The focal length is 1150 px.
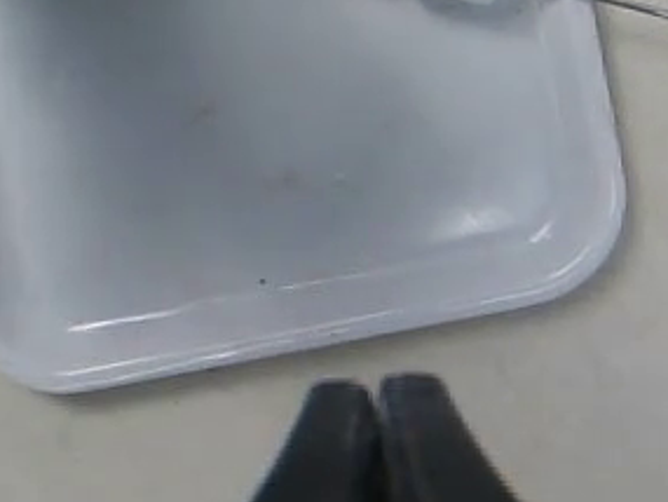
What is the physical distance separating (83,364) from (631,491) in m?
0.163

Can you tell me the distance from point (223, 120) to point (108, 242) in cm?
5.0

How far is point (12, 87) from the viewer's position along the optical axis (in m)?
0.339

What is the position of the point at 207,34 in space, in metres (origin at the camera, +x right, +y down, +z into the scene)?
(-0.037, -0.063, 0.331)

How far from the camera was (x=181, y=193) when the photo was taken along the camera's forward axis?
13.29 inches

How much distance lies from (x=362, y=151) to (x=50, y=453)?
13.0 centimetres

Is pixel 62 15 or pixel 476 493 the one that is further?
pixel 62 15

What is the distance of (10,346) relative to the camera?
347 mm

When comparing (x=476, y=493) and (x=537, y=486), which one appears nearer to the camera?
(x=476, y=493)

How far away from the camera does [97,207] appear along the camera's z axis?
341mm

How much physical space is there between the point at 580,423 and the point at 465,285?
52 millimetres

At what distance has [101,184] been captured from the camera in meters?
0.340

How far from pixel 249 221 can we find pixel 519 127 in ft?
0.270

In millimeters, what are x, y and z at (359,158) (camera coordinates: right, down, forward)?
(7, -27, 331)

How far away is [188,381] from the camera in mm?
346

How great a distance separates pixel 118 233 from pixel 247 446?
7.3 cm

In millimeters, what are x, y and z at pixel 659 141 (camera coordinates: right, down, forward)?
(92, -31, 324)

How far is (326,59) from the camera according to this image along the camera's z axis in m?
0.328

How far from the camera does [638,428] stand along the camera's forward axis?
0.335 metres

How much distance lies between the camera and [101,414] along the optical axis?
0.350 m

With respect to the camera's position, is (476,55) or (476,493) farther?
(476,55)
